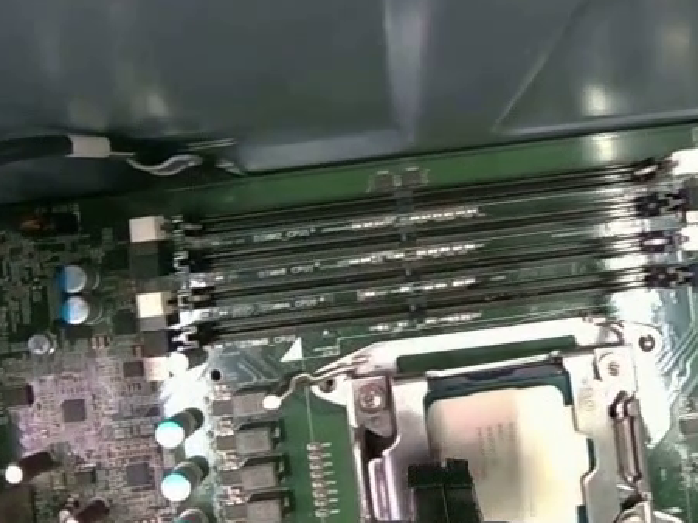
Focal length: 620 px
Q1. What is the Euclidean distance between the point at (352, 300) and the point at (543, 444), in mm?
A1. Just about 68 mm.

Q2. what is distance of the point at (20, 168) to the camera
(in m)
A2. 0.149 m, roughly.

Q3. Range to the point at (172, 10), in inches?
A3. Estimated at 3.2 in.

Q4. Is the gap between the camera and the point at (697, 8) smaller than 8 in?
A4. yes

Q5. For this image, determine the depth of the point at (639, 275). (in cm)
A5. Depth: 17.2 cm.

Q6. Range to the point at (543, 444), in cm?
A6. About 16.9 cm.

